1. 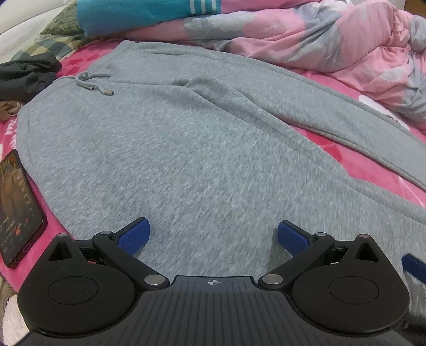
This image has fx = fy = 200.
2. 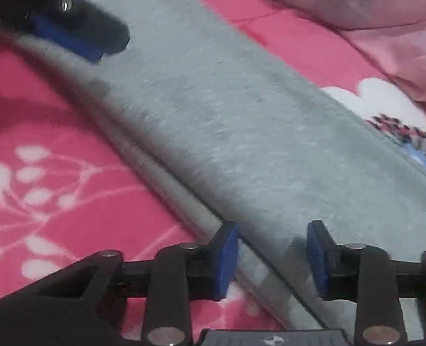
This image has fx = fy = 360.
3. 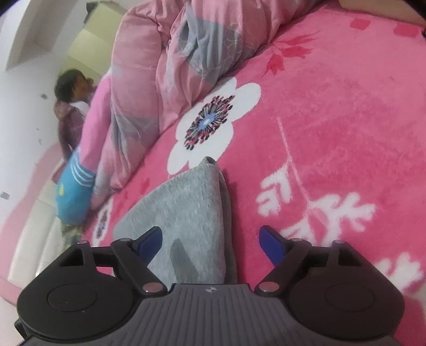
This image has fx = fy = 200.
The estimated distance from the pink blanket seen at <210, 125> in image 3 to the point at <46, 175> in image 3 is 150.1 centimeters.
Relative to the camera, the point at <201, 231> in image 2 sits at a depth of 19.0 centimeters.
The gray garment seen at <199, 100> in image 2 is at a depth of 25.9 centimeters.
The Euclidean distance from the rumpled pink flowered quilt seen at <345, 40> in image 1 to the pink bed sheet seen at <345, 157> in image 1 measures 35.5 centimeters.
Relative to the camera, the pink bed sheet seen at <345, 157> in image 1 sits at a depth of 22.7 centimeters.
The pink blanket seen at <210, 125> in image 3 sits 34.7 centimeters from the camera.
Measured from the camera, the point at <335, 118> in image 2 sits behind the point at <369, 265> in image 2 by 21.6 centimeters.
